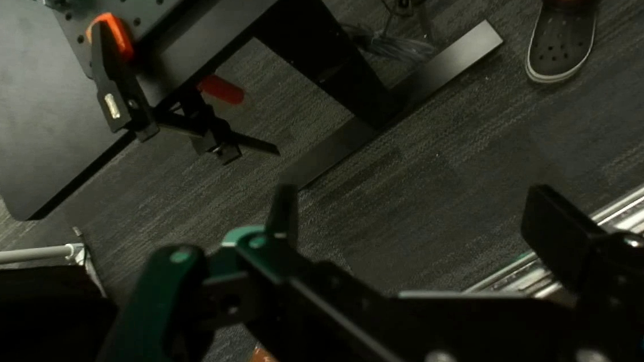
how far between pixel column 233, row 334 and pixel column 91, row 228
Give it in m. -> About 0.582m apart.
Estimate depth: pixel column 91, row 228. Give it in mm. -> 1360mm.
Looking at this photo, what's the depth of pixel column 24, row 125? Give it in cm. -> Around 36.9cm.
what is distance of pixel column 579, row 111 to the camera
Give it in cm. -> I'd estimate 90.3cm.
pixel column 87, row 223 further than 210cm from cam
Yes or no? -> no
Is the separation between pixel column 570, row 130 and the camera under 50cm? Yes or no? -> no
